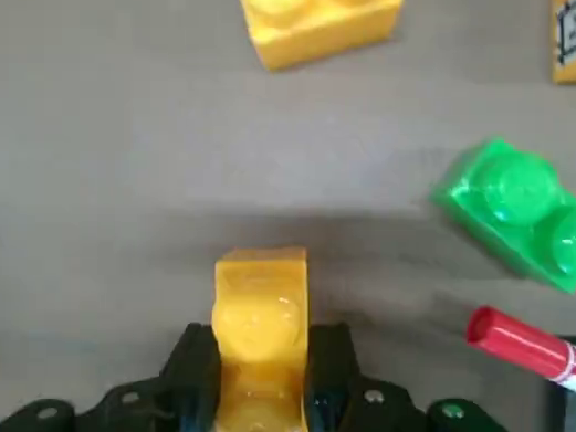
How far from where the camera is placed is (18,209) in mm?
222

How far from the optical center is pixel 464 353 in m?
0.205

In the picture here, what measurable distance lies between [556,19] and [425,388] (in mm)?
186

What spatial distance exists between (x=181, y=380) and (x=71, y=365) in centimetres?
14.4

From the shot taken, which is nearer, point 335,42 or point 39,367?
point 335,42

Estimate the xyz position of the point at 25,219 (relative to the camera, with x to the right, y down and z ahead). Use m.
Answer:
(-0.135, 0.002, 0.222)

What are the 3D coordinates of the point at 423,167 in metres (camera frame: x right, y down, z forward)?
(0.066, -0.024, 0.205)

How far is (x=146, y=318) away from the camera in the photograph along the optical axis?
0.217 meters

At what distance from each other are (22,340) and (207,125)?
0.147m

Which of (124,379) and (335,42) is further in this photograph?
(124,379)

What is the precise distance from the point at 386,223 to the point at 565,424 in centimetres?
11.8

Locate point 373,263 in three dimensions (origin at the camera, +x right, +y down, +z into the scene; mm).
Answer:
(41, 23, 208)

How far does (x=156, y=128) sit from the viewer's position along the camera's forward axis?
0.215 metres

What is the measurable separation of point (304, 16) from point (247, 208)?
0.092 meters

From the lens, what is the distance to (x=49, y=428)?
88 millimetres

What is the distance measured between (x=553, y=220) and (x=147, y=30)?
0.203 m

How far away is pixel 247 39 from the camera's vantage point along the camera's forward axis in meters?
0.211

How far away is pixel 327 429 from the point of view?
0.109 metres

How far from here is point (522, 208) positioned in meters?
0.149

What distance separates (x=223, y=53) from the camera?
212 mm

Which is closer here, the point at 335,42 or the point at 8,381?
the point at 335,42
